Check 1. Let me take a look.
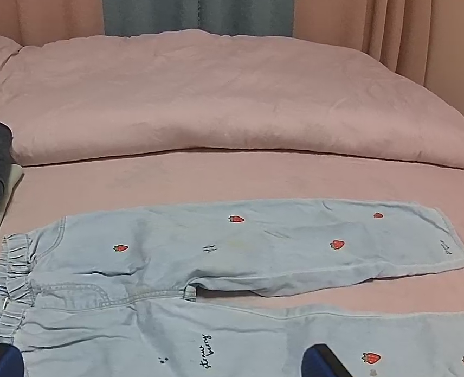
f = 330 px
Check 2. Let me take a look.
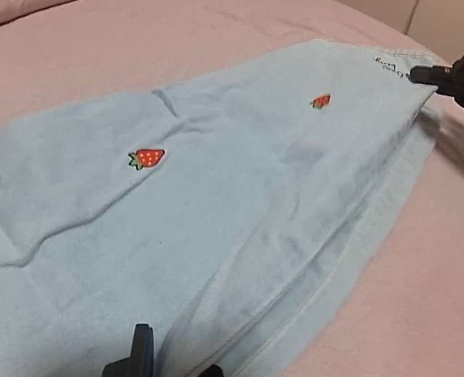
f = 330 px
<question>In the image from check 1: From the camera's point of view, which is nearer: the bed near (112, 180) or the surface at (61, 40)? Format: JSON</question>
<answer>{"estimate": "bed near (112, 180)"}</answer>
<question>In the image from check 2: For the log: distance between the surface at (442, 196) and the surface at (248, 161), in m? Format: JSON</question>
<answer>{"estimate_m": 0.153}</answer>
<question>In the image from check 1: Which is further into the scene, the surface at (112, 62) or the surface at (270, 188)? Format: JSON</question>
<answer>{"estimate": "surface at (112, 62)"}</answer>
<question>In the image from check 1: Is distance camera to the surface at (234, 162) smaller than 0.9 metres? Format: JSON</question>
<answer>{"estimate": true}</answer>
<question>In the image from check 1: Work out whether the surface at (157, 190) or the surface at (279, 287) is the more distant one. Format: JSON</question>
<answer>{"estimate": "surface at (157, 190)"}</answer>
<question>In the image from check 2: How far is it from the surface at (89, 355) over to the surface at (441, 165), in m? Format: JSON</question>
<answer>{"estimate_m": 0.274}</answer>
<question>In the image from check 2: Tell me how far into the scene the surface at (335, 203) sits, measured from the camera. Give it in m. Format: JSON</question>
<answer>{"estimate_m": 0.156}</answer>
